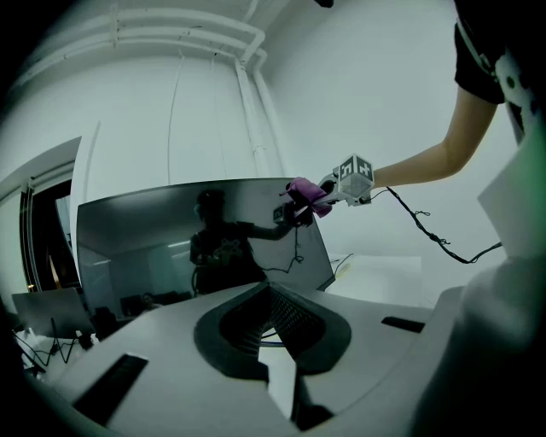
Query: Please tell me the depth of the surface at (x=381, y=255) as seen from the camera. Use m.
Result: Approximately 0.624 meters.
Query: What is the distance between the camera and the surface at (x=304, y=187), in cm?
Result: That's 39.1 centimeters.
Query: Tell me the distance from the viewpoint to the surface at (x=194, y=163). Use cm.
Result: 61.0 centimeters or so.
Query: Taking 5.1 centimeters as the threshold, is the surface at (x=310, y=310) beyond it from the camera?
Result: yep
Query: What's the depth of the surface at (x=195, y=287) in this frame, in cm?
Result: Maybe 20.6 centimeters.
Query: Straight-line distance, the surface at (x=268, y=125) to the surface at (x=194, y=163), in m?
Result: 0.706 meters
